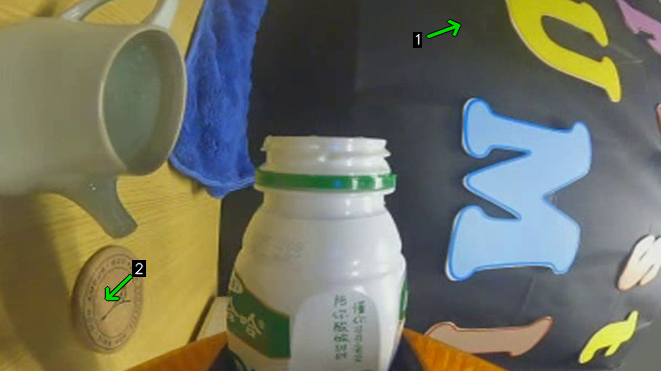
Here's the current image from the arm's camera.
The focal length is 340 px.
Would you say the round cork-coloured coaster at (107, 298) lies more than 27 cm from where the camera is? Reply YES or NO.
NO
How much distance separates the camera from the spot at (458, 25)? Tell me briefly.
It's about 53.2 cm away.
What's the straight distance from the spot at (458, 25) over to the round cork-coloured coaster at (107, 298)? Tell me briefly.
roughly 69.8 cm
